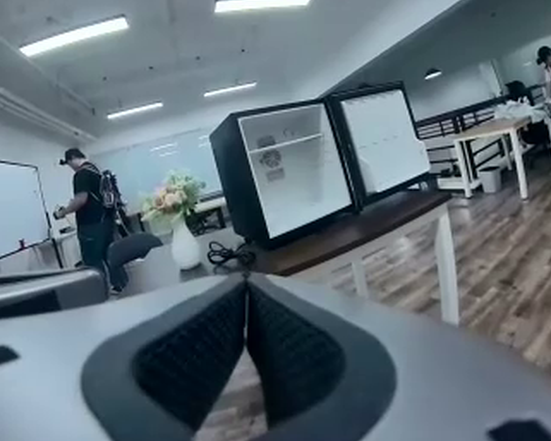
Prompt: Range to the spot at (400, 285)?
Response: 1.77 m.

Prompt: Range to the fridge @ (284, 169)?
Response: 1.13 m.

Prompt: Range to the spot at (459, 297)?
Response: 1.42 m.

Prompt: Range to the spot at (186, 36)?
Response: 3.65 m.

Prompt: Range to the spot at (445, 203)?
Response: 0.91 m.

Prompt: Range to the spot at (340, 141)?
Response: 0.97 m.

